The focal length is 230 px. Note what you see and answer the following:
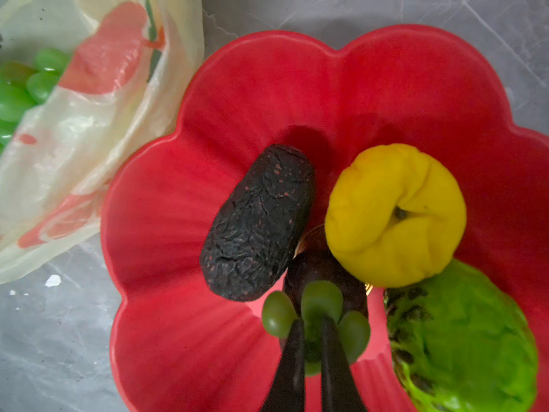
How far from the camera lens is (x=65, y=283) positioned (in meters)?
0.208

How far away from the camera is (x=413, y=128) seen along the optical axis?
121 mm

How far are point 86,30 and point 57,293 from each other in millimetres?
185

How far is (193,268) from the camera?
0.161 metres

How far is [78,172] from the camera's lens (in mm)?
114

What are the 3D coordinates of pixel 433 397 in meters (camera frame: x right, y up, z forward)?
(0.066, -0.075, 0.089)

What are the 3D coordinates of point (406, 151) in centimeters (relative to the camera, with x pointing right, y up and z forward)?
(5.5, 2.1, 8.8)

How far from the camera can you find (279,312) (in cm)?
10.3

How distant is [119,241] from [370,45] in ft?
0.519

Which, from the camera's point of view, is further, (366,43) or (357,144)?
(357,144)

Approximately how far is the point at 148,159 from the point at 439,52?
0.149m

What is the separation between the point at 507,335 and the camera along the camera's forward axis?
0.086m

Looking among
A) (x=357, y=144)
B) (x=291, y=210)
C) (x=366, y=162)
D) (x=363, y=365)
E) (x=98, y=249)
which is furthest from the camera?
(x=98, y=249)

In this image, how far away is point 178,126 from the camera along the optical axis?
4.78 inches

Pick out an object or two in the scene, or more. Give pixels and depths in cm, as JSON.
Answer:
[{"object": "bumpy bright green fruit", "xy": [465, 335], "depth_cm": 8.7}, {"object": "dark wrinkled avocado", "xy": [258, 224], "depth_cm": 11.7}, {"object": "yellow lemon", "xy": [393, 214], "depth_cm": 9.1}]

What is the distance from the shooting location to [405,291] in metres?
0.111

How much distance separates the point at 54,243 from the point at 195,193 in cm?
9.0
